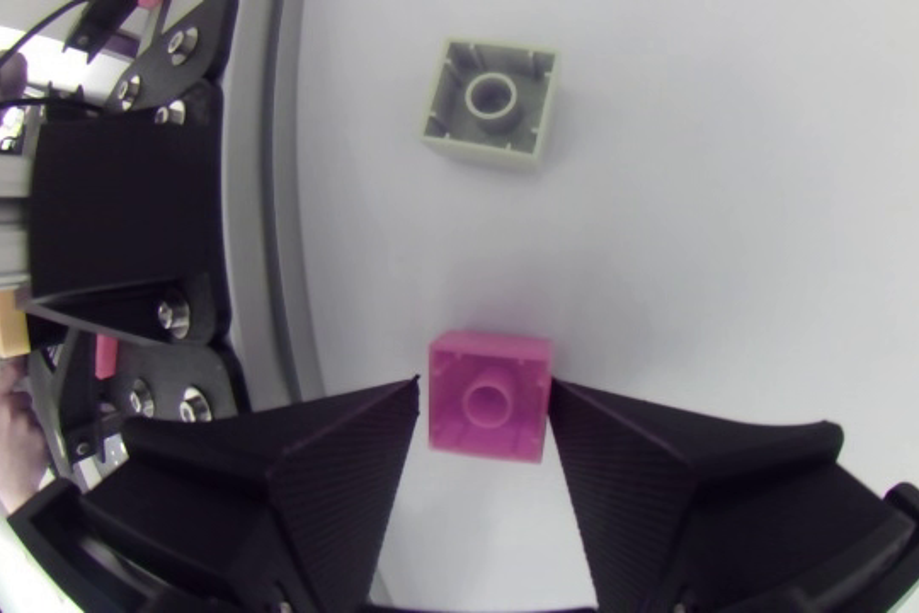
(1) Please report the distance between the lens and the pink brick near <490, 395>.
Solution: Around 4.5 inches
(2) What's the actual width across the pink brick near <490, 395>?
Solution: Around 1.4 inches
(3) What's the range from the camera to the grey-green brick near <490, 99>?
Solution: Around 3.8 inches
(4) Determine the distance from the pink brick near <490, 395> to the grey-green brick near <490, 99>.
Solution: Around 3.4 inches
